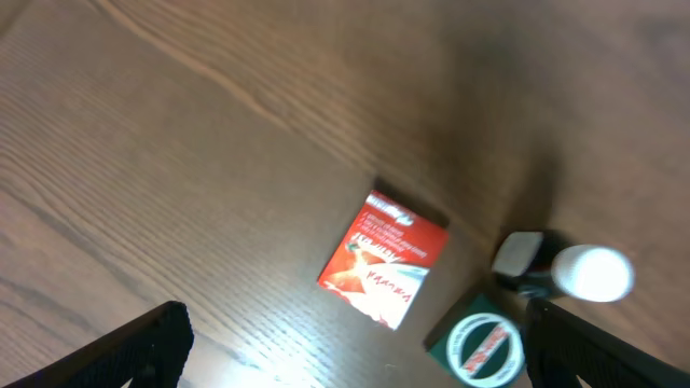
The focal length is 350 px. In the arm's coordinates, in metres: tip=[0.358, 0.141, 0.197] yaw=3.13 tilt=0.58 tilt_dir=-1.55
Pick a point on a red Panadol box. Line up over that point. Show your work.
Red Panadol box: at (391, 246)
Where the gripper would land: (351, 267)
Offset right in the image: about 0.032 m
Offset up in the image: about 0.016 m
Image right, in the arm's axes = (cos(yaw), sin(yaw)) = (cos(3.13), sin(3.13)) = (-1.000, 0.012)
Image up, in the arm's axes = (-sin(yaw), cos(yaw)) = (-0.012, -1.000)
Move = offset right * image right + offset up * image up = 0.032 * (-1.000, 0.012) + 0.016 * (-0.012, -1.000) = (-0.032, -0.016) m
New position = tip + move = (0.358, 0.141) + (-0.032, -0.016) = (0.326, 0.125) m
Distance to move = sqrt((-0.032)^2 + (-0.016)^2) = 0.036 m
Lined up before the move (within 0.02 m)? 0.036 >= 0.02, so no
